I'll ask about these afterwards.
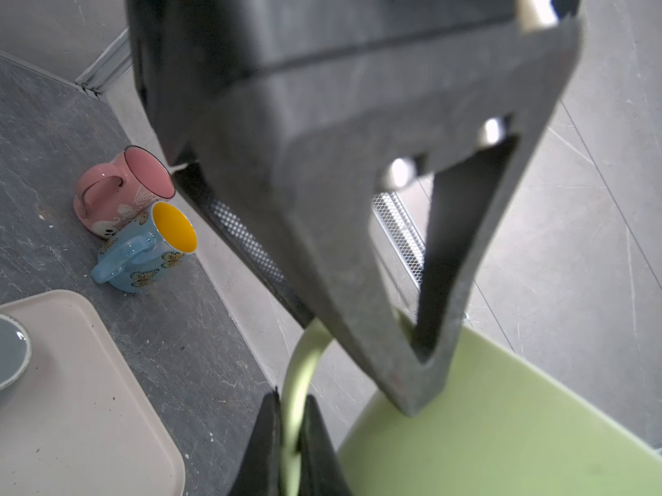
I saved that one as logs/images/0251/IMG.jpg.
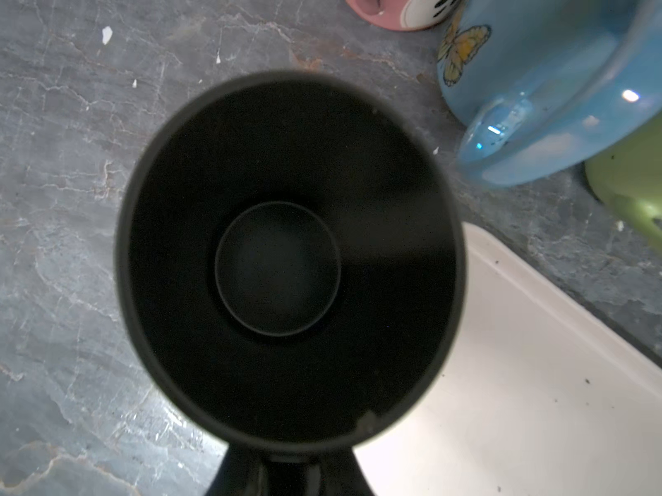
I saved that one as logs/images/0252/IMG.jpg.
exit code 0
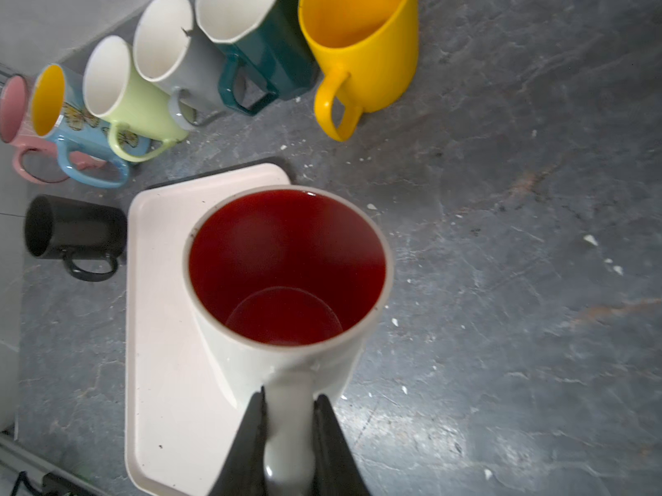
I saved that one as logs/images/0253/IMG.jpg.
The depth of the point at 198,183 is 34.5 centimetres.
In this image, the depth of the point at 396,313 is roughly 27.1 centimetres.
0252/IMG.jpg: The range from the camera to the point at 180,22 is 16.1 centimetres.
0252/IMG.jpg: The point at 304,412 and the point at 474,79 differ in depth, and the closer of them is the point at 304,412.
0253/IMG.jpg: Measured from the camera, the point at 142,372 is 36.3 centimetres away.
